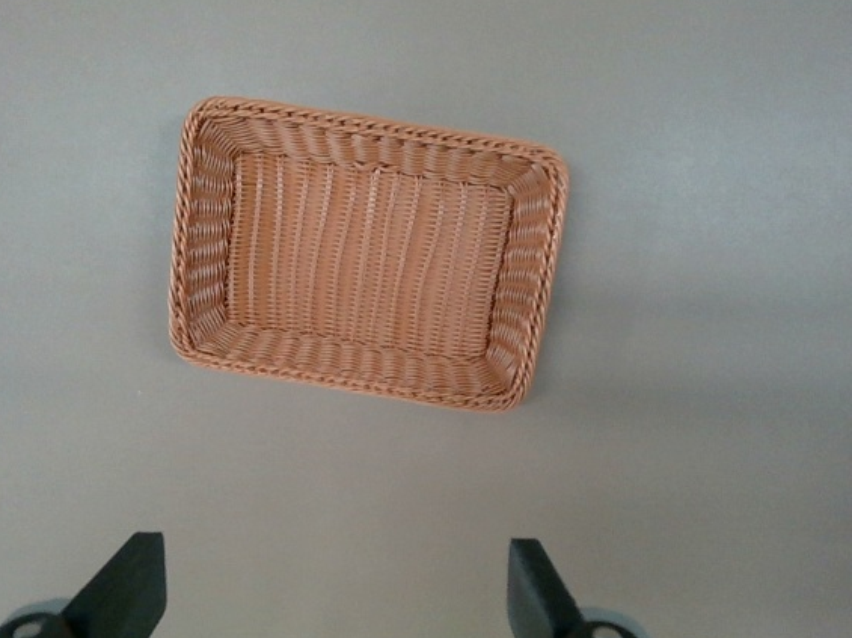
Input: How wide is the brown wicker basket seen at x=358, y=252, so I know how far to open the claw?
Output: Roughly 24.1 cm.
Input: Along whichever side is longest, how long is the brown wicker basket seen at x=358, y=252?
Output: Roughly 34.3 cm.
